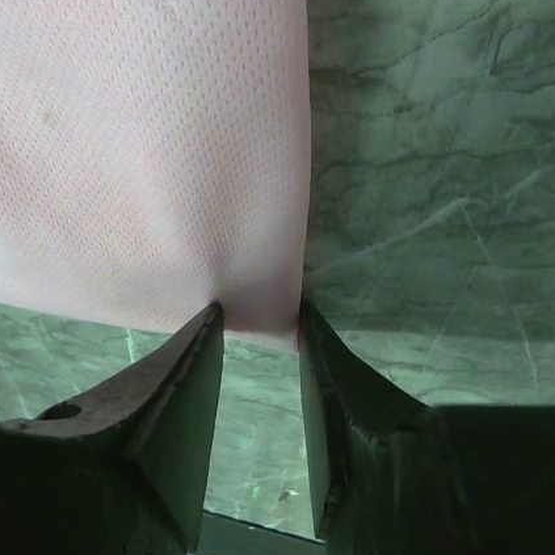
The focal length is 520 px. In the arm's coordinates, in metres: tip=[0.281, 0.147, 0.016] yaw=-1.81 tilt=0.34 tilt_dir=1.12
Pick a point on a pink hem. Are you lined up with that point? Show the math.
Pink hem: pixel (264, 297)
Going straight down, the gripper lands at: (259, 317)
Offset right in the image: about 0.002 m
Offset up in the image: about 0.011 m
Image right, in the arm's axes = (cos(yaw), sin(yaw)) = (cos(-1.81), sin(-1.81)) = (-0.237, -0.972)
Image up, in the arm's axes = (-sin(yaw), cos(yaw)) = (0.972, -0.237)
Move = offset right * image right + offset up * image up = 0.002 * (-0.237, -0.972) + 0.011 * (0.972, -0.237) = (0.010, -0.005) m
New position = tip + move = (0.281, 0.147) + (0.010, -0.005) = (0.291, 0.142) m
Distance to move = sqrt(0.010^2 + (-0.005)^2) = 0.011 m
Lined up (within 0.02 m)? 0.011 < 0.02, so yes
